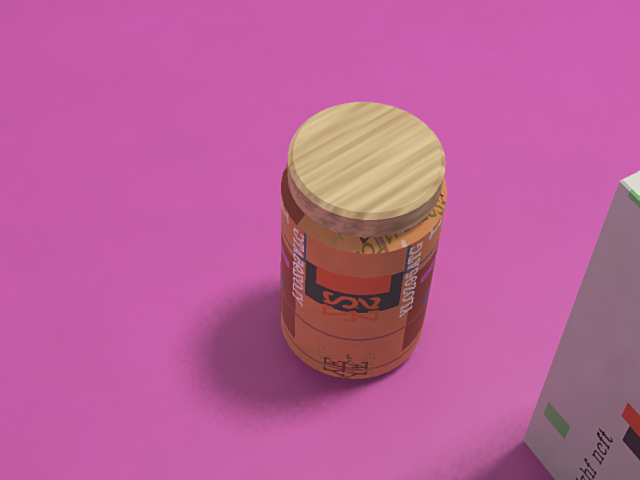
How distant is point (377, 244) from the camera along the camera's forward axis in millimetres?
437

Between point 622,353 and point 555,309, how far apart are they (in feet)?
0.483

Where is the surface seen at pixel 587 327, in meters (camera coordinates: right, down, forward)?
(0.100, 0.033, 0.415)

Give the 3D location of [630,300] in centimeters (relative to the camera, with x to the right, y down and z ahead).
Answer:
(10.7, 2.1, 38.3)

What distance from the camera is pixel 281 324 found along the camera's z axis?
1.737 feet

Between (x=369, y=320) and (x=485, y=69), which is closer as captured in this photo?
(x=369, y=320)

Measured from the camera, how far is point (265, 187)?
1.940 ft

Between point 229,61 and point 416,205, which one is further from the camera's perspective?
point 229,61

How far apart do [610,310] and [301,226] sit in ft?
0.410

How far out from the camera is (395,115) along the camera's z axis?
17.97 inches

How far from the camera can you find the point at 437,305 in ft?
1.797

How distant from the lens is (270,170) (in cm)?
59.9

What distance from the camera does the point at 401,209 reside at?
42.7 centimetres

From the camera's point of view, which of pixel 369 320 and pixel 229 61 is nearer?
pixel 369 320

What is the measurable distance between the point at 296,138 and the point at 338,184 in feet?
0.096

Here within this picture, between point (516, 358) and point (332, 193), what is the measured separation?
15.4 cm

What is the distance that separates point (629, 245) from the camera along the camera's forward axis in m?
0.370
